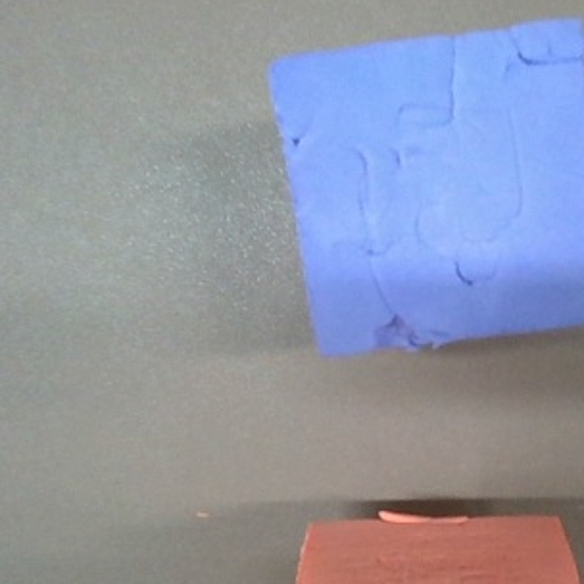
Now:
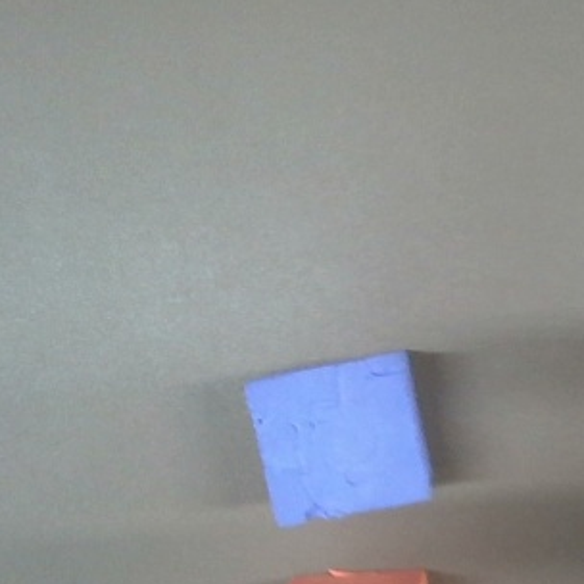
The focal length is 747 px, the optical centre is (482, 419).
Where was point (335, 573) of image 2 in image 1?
[400, 473]
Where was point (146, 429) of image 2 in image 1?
[101, 211]
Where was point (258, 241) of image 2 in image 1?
out of view
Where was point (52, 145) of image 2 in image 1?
out of view
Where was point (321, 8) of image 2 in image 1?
out of view
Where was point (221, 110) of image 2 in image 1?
out of view
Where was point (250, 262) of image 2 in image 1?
out of view
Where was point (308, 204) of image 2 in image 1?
out of view
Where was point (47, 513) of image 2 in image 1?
out of view
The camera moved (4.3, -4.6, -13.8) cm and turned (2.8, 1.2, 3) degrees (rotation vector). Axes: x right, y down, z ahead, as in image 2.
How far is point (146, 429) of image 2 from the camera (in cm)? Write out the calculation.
Match in image 1: (101, 211)
Lens distortion: small
Without the rotation = (101, 211) rotated by (-2.8, -1.2, -3) degrees = (76, 268)
Shift in y = 268 − 429 = -161 px
Pixels from centre = 268 − 419 = -151 px
Depth = (focal length × move down − pixels from centre × move ahead) ÷ shift = (747 × (-4.6) − (-151) × (-13.8)) ÷ (-161) = (-3436.2 − 2083.8) ÷ (-161) = -5520 ÷ (-161) = 34.3 cm
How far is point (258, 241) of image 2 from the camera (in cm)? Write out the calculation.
Match in image 1: out of view, so can't triangulate
Estimated depth ≈ 33.2 cm
